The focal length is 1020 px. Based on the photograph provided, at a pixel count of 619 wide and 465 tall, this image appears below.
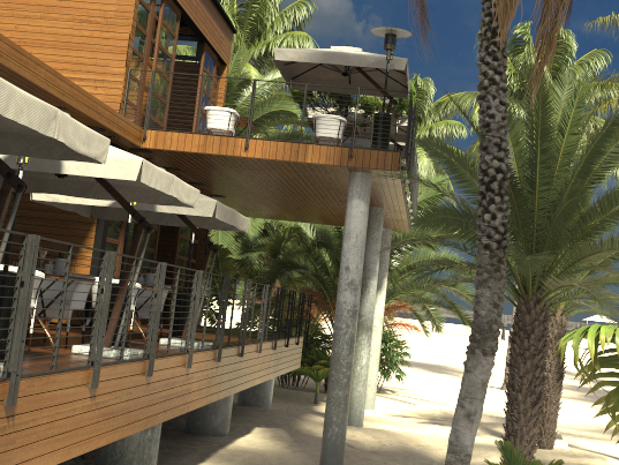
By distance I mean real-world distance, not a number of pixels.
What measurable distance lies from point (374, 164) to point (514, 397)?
4.38m

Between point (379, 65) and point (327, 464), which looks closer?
point (327, 464)

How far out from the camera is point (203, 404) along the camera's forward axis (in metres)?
13.4

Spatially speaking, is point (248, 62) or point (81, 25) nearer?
point (81, 25)

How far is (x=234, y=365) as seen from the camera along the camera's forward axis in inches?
605

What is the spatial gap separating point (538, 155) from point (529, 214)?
2.84 ft

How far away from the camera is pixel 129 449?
13.5 m

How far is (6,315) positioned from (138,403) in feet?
6.89

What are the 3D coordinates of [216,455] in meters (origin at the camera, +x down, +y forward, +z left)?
(3.46, 16.26, 1.45)

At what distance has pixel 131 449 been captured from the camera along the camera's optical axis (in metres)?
13.5

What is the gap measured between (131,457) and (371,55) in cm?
814

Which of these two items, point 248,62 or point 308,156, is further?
point 248,62

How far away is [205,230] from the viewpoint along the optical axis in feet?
79.1

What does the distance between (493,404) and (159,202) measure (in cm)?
2576

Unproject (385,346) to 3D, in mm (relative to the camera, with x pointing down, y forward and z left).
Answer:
(3646, 33053, -2451)

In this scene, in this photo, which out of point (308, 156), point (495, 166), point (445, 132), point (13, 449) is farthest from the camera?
point (445, 132)

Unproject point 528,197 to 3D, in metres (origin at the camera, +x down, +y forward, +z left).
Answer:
(-0.46, 13.58, -2.93)

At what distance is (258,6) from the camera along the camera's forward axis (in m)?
42.9

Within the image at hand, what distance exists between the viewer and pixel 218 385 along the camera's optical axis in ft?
46.9

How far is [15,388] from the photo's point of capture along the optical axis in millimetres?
7039

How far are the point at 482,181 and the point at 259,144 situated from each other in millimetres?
4723

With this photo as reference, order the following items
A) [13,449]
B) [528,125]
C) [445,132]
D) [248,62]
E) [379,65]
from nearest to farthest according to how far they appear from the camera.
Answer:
[13,449] < [528,125] < [379,65] < [248,62] < [445,132]

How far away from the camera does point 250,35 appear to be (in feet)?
138
